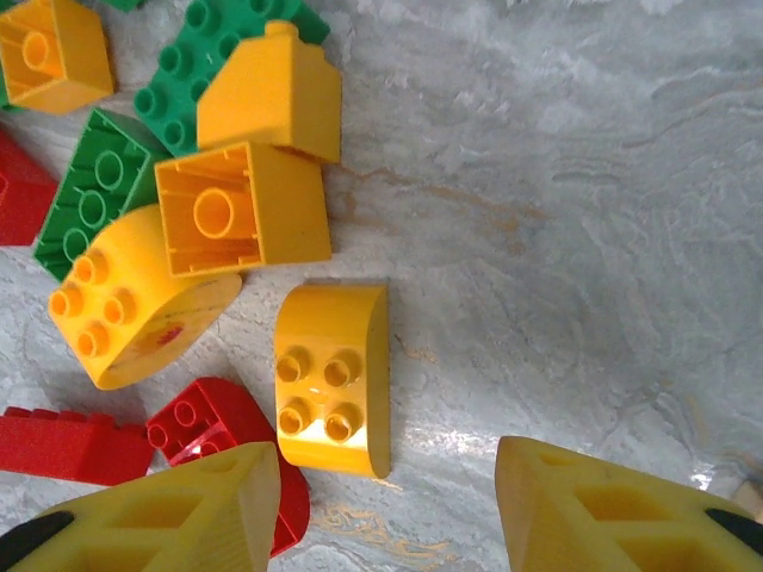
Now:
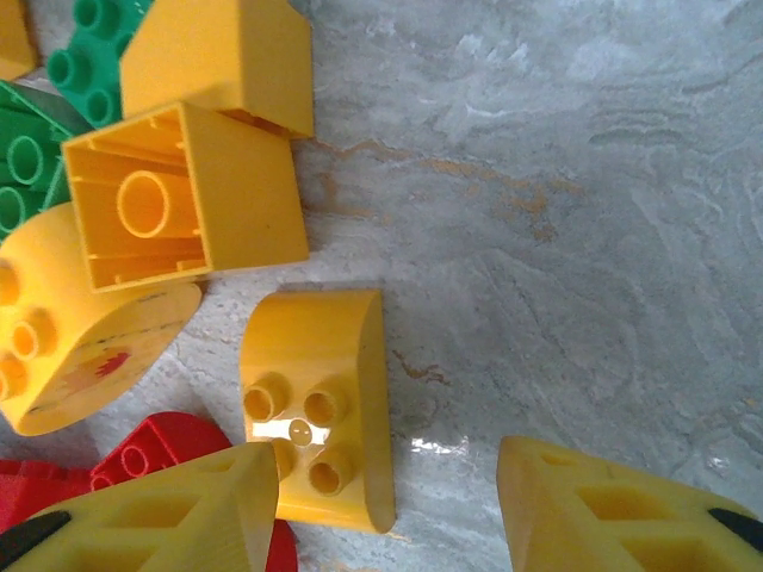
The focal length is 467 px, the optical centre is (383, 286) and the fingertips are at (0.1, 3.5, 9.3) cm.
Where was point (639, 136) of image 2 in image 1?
[589, 177]
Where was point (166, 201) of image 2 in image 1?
[231, 212]
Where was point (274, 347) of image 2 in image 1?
[301, 327]
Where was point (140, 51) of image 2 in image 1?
[213, 97]
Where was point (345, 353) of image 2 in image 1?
[357, 335]
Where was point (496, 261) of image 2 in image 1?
[478, 267]
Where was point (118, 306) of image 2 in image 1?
[184, 289]
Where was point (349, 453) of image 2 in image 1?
[357, 412]
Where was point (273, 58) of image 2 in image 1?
[313, 105]
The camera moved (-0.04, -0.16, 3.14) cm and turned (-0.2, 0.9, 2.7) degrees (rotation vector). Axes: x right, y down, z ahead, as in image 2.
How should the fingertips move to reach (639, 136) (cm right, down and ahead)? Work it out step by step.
Match in image 1: (589, 177)
Lens distortion: small
Corrected for the turn = (589, 177) rotated by (0.2, -0.9, -2.7) degrees = (575, 167)
Shift in x = 575 − 639 = -64 px
Pixels from centre = 575 − 383 = 192 px
Depth = (focal length × move right − pixels from centre × move ahead) ÷ shift = (467 × (-0.04) − 192 × 3.14) ÷ (-64) = (-18.68 − 602.88) ÷ (-64) = -621.56 ÷ (-64) = 9.7 cm
Right of the camera = (x − centre x) × depth ÷ focal length = (639 − 383) × 9.7 ÷ 467 = 5.3 cm
Down from the camera = (y − centre y) × depth ÷ focal length = (136 − 286) × 9.7 ÷ 467 = -3.1 cm
Offset = (right, down, depth) − fingertips = (5.3, -3.1, 9.7) − (0.1, 3.5, 9.3) = (5.2, -6.6, 0.4) cm
If I closed now, would that point be between the fingertips? no
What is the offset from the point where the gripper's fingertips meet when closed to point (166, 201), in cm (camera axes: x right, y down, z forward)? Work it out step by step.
Match in image 1: (231, 212)
Lens distortion: small
Corrected for the turn = (231, 212) rotated by (0.2, -0.9, -2.7) degrees = (219, 217)
Shift in x = 219 − 166 = 53 px
Pixels from centre = 219 − 383 = -164 px
Depth = (focal length × move right − pixels from centre × move ahead) ÷ shift = (467 × (-0.04) − (-164) × 3.14) ÷ 53 = (-18.68 − (-514.96)) ÷ 53 = 496.28 ÷ 53 = 9.4 cm
Right of the camera = (x − centre x) × depth ÷ focal length = (166 − 383) × 9.4 ÷ 467 = -4.4 cm
Down from the camera = (y − centre y) × depth ÷ focal length = (201 − 286) × 9.4 ÷ 467 = -1.7 cm
Offset = (right, down, depth) − fingertips = (-4.4, -1.7, 9.4) − (0.1, 3.5, 9.3) = (-4.5, -5.2, 0.1) cm
If I closed now, would that point be between the fingertips? no
